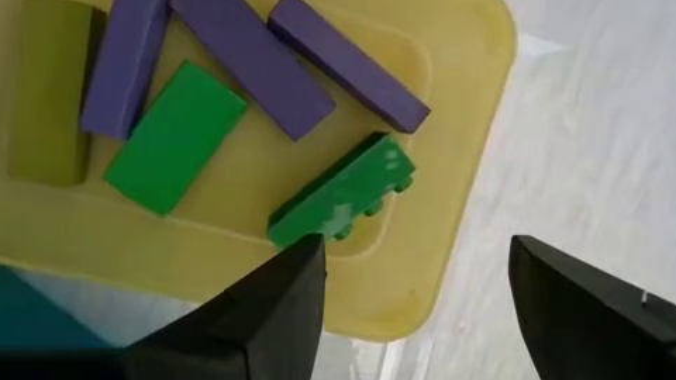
Q1. Depth reading at the tray at [455, 30] (millimetres)? Digits only.
A1. 218

Q2. If I drew a straight line from the tray at [455, 30] to point [530, 42], how long would it be (millimetres)? Digits only.
A2. 40

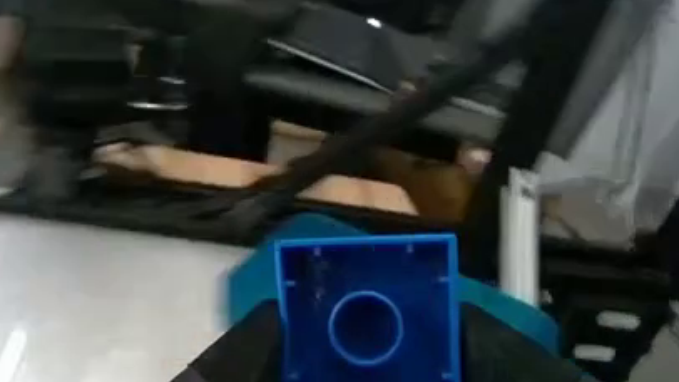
Q3. Depth reading at point [315, 54] (millimetres)? Digits only.
A3. 779

Q4. If I drew a straight line from point [91, 79] to the small blue block at [365, 332], how long would it be (millimetres)? Digits only.
A4. 351

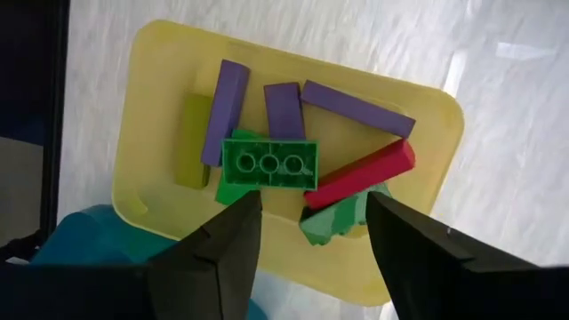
Q5. Depth reading at the yellow tray at [160, 106] (millimetres)? Digits only.
A5. 217

Q6. If I drew a straight line from the yellow tray at [160, 106] to point [164, 13], how long would it be (millimetres)? Digits only.
A6. 80

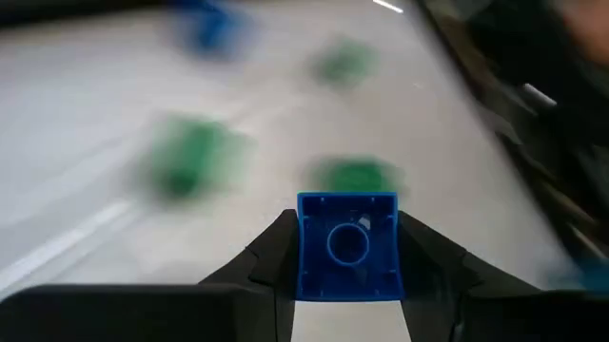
Q7. Depth reading at point [107, 156] (millimetres)? Digits only.
A7. 145

Q8. If I drew a straight line from the small blue block at [347, 246] to point [66, 259], how long would it be (millimetres)? Digits only.
A8. 114

